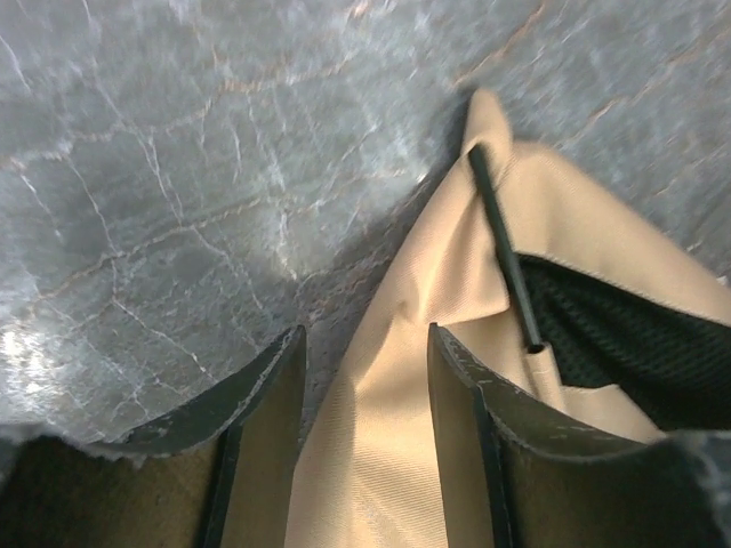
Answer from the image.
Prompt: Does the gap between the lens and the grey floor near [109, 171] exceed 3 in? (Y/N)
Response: Y

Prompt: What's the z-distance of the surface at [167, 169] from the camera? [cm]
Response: About 14.4 cm from the camera.

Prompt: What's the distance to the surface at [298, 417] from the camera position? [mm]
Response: Roughly 131 mm.

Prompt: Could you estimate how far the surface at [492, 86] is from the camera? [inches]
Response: 7.6 in, roughly.

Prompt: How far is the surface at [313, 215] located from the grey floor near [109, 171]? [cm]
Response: About 6.2 cm apart.

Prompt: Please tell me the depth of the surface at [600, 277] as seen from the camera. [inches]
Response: 8.2 in, roughly.

